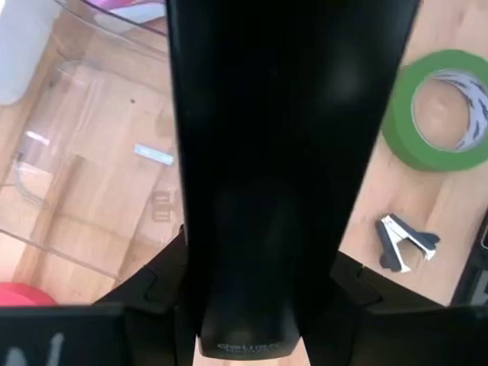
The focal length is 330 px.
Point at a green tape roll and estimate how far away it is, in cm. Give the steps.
Pixel: (452, 66)
Opposite edges: (430, 170), (468, 54)
Span in pixels = √((468 − 430)² + (170 − 54)²) = 122 px
True span ≈ 12.3 cm
Distance from the camera = focal length × true span ÷ span in pixels = 330 × 12.3 ÷ 122 = 33.3 cm
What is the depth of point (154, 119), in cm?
32.7
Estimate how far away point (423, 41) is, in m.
0.345
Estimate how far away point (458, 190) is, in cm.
34.9
